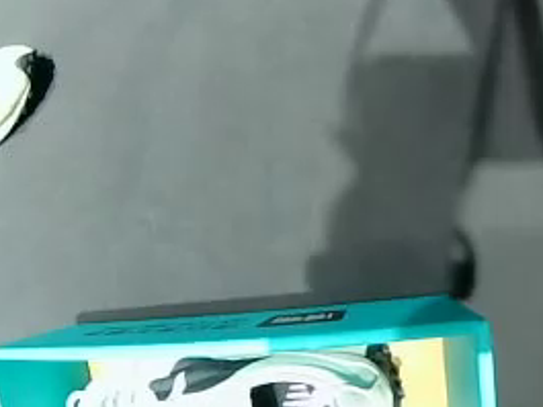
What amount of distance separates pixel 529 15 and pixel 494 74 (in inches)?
3.22

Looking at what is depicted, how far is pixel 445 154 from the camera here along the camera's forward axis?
13.48 inches

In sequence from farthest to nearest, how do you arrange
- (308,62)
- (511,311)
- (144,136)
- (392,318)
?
(144,136), (308,62), (511,311), (392,318)

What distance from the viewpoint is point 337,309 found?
1.022ft

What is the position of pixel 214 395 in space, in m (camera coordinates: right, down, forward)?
(-0.045, 0.126, 0.274)

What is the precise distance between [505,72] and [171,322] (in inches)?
14.32

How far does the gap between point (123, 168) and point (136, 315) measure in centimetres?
14.0

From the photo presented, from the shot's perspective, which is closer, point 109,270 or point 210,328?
point 210,328

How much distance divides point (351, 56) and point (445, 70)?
85mm

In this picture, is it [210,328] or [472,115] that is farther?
[472,115]

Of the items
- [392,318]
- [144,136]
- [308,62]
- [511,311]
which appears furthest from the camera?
[144,136]

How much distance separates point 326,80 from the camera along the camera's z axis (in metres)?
0.375

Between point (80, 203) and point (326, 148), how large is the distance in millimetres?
259

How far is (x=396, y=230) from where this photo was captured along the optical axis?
346 mm

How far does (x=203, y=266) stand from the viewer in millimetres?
384

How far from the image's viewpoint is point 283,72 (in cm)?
38.6

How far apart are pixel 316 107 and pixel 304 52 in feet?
0.187

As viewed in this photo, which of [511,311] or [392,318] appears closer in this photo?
[392,318]

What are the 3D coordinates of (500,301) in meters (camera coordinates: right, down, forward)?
(0.189, 0.080, 0.317)

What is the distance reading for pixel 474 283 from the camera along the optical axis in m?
0.325

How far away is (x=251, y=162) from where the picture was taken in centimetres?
38.3

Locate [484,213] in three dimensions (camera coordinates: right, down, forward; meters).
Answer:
(0.175, 0.006, 0.329)

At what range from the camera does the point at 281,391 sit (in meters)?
0.308
